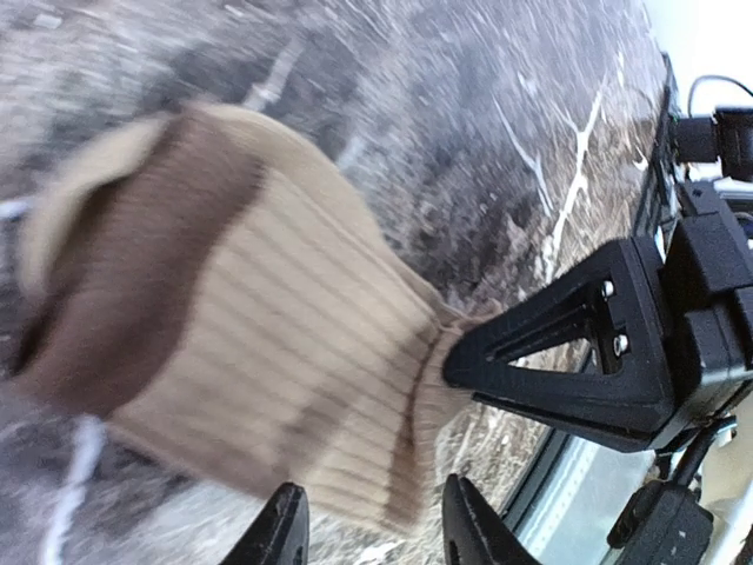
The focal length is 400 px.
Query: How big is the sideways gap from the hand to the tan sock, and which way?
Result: 35mm left.
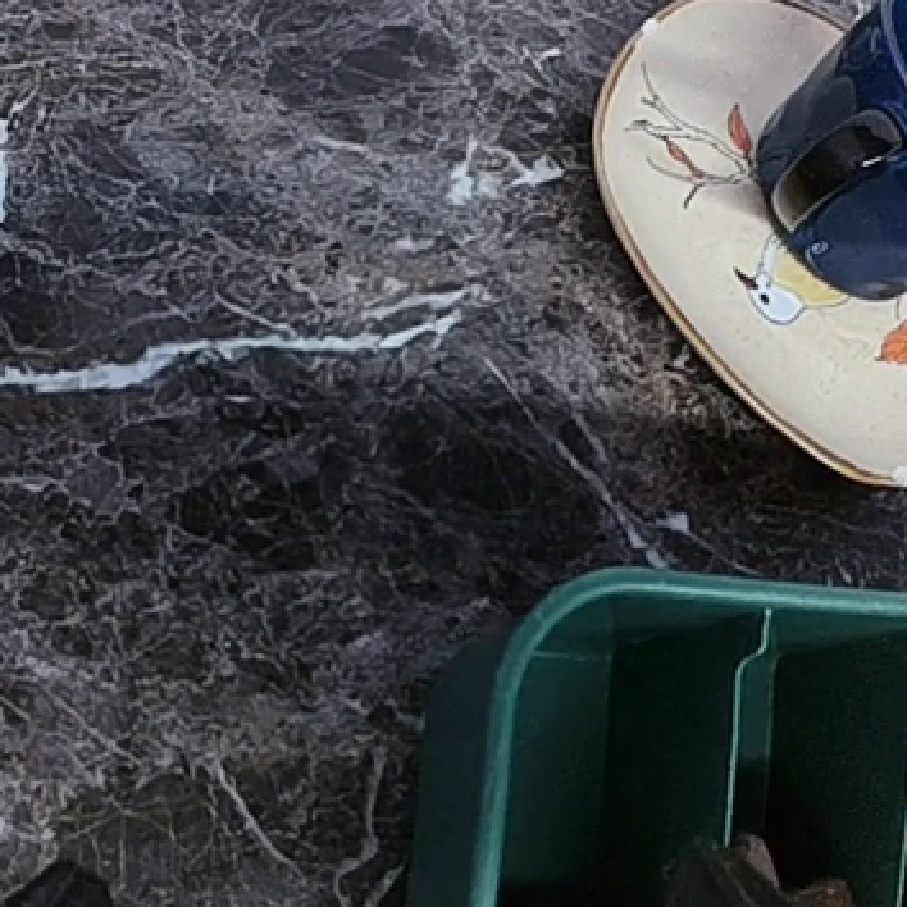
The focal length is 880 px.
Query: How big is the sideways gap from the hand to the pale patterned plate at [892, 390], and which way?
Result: 184mm right.
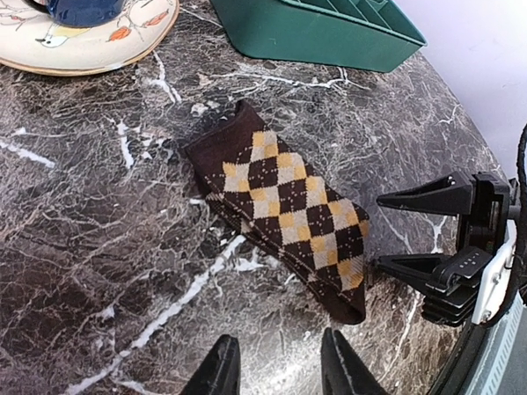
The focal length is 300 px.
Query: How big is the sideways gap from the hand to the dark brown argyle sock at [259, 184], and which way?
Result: 14mm left.
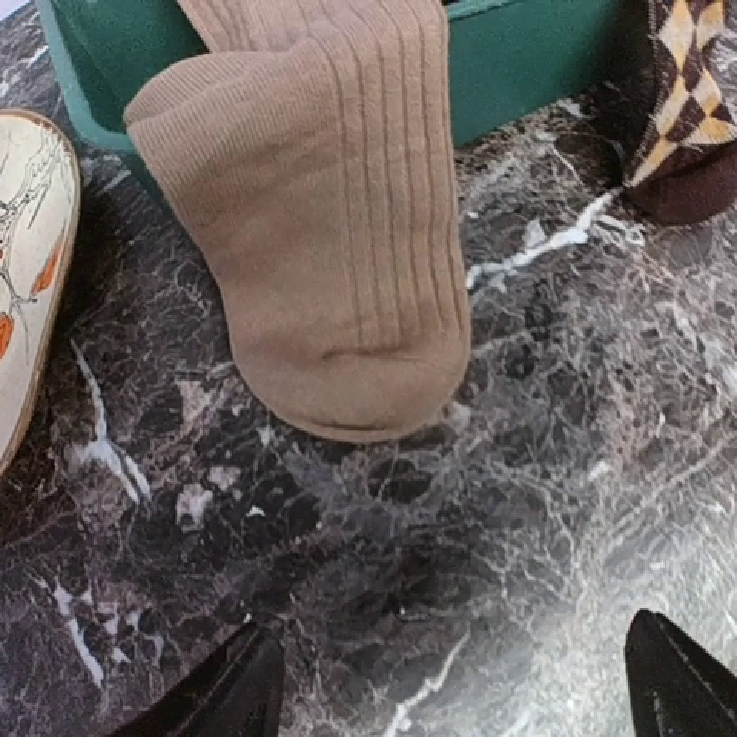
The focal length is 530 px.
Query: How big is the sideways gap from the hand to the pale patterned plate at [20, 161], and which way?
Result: 191mm left.
